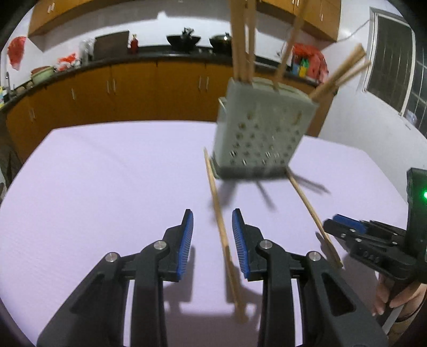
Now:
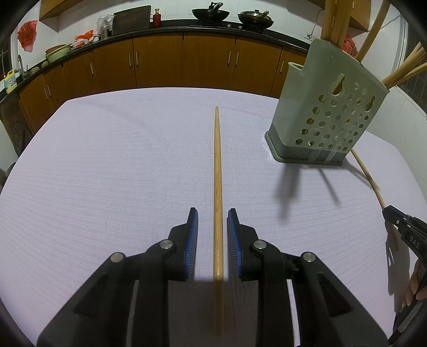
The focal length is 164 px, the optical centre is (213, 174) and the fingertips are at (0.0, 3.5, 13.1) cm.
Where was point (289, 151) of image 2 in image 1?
[225, 170]
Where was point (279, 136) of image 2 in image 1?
[215, 159]
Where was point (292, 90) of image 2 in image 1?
[221, 121]
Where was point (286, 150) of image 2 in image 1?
[222, 169]
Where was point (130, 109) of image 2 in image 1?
[108, 143]
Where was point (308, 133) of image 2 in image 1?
[238, 154]
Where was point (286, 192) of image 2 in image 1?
[221, 202]
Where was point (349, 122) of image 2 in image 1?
[277, 139]
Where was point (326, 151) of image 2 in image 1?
[261, 166]
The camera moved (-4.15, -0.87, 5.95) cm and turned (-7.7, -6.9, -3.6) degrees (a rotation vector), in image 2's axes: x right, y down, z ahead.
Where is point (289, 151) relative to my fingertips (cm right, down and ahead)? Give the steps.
In image 1: (225, 170)
Lens distortion: too large to triangulate
Depth by eye: about 17.8 cm
Right of the camera: about 9.1 cm
Down from the camera: about -2.7 cm
From the fingertips = (right, down, depth) - fingertips = (9.1, -2.7, 17.8) - (0.0, 3.5, 13.1) = (9.1, -6.2, 4.7) cm
Between the fingers? no
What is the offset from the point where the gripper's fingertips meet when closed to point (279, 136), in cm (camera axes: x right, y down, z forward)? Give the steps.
In image 1: (215, 159)
Lens distortion: too large to triangulate
Depth by eye: about 17.9 cm
Right of the camera: about 7.8 cm
Down from the camera: about -4.5 cm
From the fingertips = (right, down, depth) - fingertips = (7.8, -4.5, 17.9) - (0.0, 3.5, 13.1) = (7.8, -8.0, 4.8) cm
Between the fingers? no
